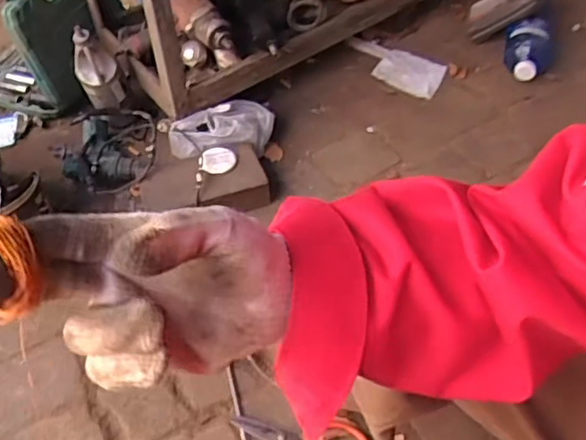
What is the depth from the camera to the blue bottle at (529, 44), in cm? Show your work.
Edge pixels: (529, 17), (529, 81)
Physical size parallel to the image plane ~ 14.2 cm
Size in pixels = 81 - 17 = 64 px
Focal length ~ 610 px
Distance from the camera = focal length * physical size / size in pixels = 610 * 14.2 / 64 = 135.3 cm
